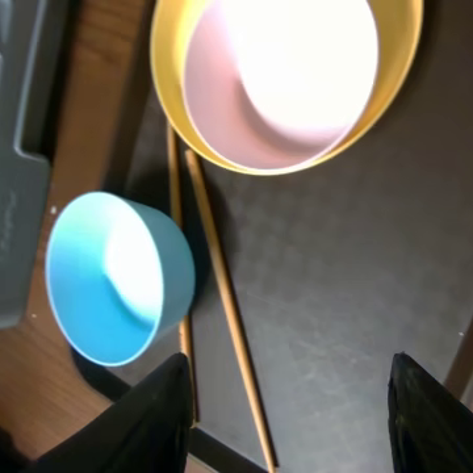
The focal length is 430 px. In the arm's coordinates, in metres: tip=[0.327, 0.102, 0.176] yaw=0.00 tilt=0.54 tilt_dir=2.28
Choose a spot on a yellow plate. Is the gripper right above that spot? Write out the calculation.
Yellow plate: pixel (404, 28)
Spot straight below the gripper: (394, 283)
Error right in the picture ≈ 0.006 m
Error up in the picture ≈ 0.150 m
Picture right, in the arm's axes = (cos(yaw), sin(yaw)) = (cos(0.00), sin(0.00)) = (1.000, 0.000)
Picture up, in the arm's axes = (-sin(yaw), cos(yaw)) = (0.000, 1.000)
Move = error right · picture right + error up · picture up = 0.006 · (1.000, 0.000) + 0.150 · (0.000, 1.000) = (0.006, 0.150) m
Target = tip + move = (0.327, 0.102) + (0.006, 0.150) = (0.333, 0.252) m
Length of the move = √(0.006² + 0.150²) = 0.150 m
Lined up (within 0.02 m)? 0.150 ≥ 0.02, so no
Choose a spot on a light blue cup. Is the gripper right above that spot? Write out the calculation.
Light blue cup: pixel (121, 271)
Spot straight below the gripper: (394, 283)
Error right in the picture ≈ -0.219 m
Error up in the picture ≈ -0.003 m
Picture right, in the arm's axes = (cos(yaw), sin(yaw)) = (cos(0.00), sin(0.00)) = (1.000, 0.000)
Picture up, in the arm's axes = (-sin(yaw), cos(yaw)) = (0.000, 1.000)
Move = error right · picture right + error up · picture up = -0.219 · (1.000, 0.000) + (-0.003) · (0.000, 1.000) = (-0.219, -0.003) m
Target = tip + move = (0.327, 0.102) + (-0.219, -0.003) = (0.108, 0.099) m
Length of the move = √((-0.219)² + (-0.003)²) = 0.219 m
Lined up (within 0.02 m)? 0.219 ≥ 0.02, so no
